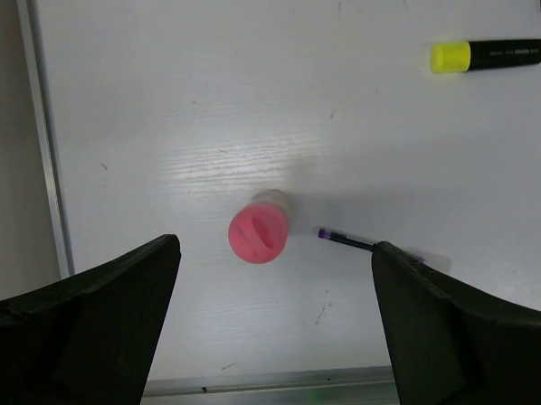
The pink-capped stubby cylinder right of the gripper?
no

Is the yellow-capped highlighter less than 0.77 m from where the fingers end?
yes

